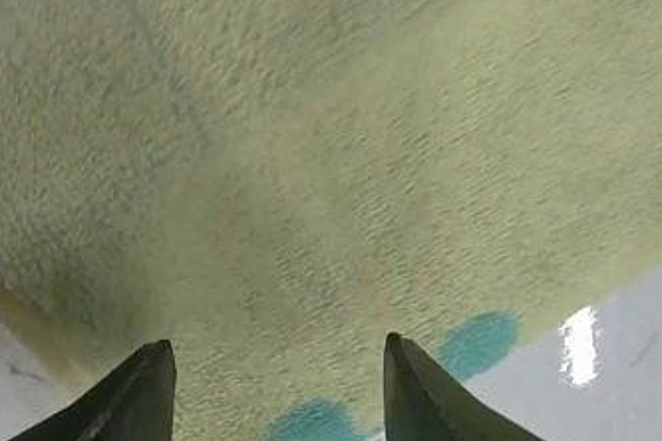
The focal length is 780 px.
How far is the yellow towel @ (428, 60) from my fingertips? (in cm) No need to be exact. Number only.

6

